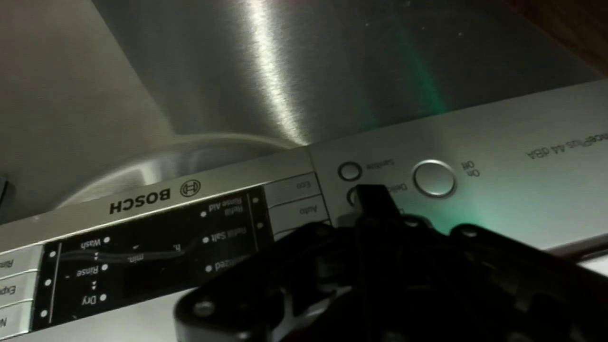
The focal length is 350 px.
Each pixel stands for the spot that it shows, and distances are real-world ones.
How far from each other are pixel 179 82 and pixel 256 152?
117 mm

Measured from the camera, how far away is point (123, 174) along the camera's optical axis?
0.233m

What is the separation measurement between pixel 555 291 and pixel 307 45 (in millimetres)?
259

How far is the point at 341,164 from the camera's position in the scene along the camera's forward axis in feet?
0.634

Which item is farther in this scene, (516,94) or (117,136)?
(117,136)

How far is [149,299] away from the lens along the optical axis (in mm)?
165

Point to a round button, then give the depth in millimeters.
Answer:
(434, 179), 184 millimeters

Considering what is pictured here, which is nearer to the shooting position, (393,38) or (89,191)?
(89,191)

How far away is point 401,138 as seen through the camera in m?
0.200

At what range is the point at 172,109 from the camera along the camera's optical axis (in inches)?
10.72

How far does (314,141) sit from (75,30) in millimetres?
333

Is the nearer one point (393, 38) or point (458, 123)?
point (458, 123)

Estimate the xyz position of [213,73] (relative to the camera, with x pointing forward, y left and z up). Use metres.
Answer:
(0.295, 0.079, 0.083)

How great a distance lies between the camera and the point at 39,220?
195mm

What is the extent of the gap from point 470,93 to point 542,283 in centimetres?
16.8

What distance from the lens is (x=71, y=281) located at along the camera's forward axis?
17.3cm

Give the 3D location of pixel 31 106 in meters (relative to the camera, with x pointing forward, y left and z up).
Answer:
(0.301, 0.237, 0.057)

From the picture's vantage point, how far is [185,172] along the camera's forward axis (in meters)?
0.224
